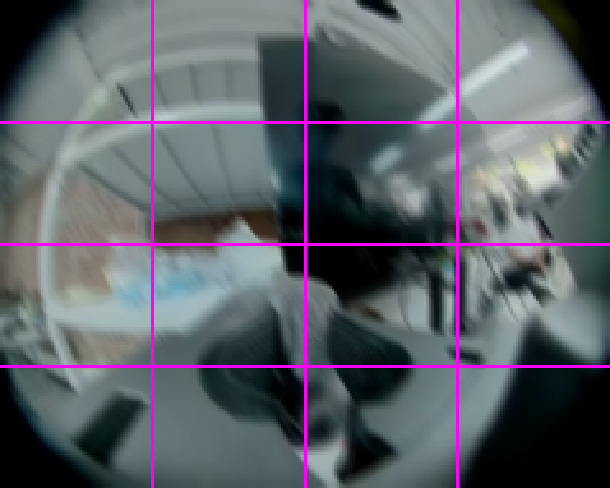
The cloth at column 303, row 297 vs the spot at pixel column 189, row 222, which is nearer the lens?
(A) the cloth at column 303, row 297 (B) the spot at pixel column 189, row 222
(A) the cloth at column 303, row 297

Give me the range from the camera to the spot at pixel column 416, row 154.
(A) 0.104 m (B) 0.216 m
(B) 0.216 m

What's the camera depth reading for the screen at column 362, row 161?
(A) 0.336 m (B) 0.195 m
(B) 0.195 m

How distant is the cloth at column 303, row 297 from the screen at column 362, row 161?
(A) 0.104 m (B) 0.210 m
(B) 0.210 m

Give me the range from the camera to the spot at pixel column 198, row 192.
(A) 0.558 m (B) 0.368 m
(A) 0.558 m

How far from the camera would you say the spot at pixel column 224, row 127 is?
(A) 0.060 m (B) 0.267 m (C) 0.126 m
(B) 0.267 m

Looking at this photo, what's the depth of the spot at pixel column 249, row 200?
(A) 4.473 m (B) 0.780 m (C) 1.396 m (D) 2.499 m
(B) 0.780 m

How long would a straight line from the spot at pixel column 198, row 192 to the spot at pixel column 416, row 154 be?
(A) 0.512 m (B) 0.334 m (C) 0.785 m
(C) 0.785 m

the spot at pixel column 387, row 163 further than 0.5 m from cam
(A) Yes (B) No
(B) No

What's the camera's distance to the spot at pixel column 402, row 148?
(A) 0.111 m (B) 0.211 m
(B) 0.211 m

